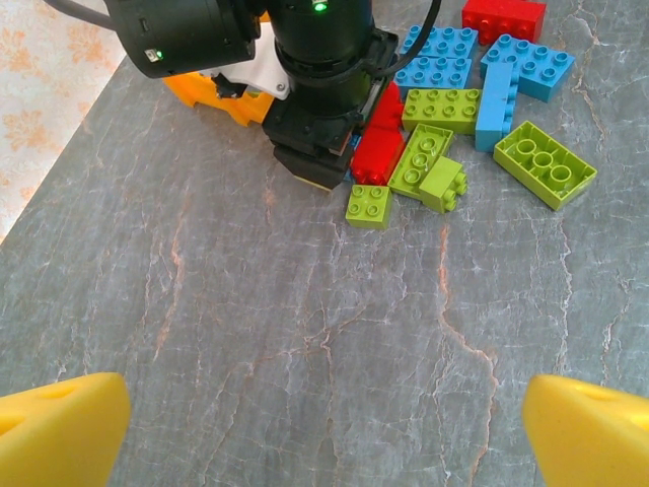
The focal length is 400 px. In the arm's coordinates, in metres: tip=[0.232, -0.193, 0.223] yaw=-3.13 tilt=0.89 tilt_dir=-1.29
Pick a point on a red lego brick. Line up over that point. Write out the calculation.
Red lego brick: at (514, 17)
Where the gripper would land: (422, 402)
Offset right in the image: about 0.109 m
Offset up in the image: about 0.293 m
Image right, in the arm's axes = (cos(yaw), sin(yaw)) = (cos(-3.13), sin(-3.13)) = (-1.000, -0.012)
Image up, in the arm's axes = (-sin(yaw), cos(yaw)) = (0.012, -1.000)
Move = offset right * image right + offset up * image up = 0.109 * (-1.000, -0.012) + 0.293 * (0.012, -1.000) = (-0.105, -0.294) m
New position = tip + move = (0.232, -0.193) + (-0.105, -0.294) = (0.127, -0.487) m
Length of the move = sqrt((-0.105)^2 + (-0.294)^2) = 0.312 m
Lined up before moving (within 0.02 m)? 0.312 >= 0.02, so no
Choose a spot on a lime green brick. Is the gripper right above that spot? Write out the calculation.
Lime green brick: at (447, 109)
Where the gripper would land: (422, 402)
Offset right in the image: about 0.048 m
Offset up in the image: about 0.227 m
Image right, in the arm's axes = (cos(yaw), sin(yaw)) = (cos(-3.13), sin(-3.13)) = (-1.000, -0.012)
Image up, in the arm's axes = (-sin(yaw), cos(yaw)) = (0.012, -1.000)
Move = offset right * image right + offset up * image up = 0.048 * (-1.000, -0.012) + 0.227 * (0.012, -1.000) = (-0.045, -0.228) m
New position = tip + move = (0.232, -0.193) + (-0.045, -0.228) = (0.187, -0.421) m
Length of the move = sqrt((-0.045)^2 + (-0.228)^2) = 0.232 m
Lined up (within 0.02 m)? 0.232 >= 0.02, so no
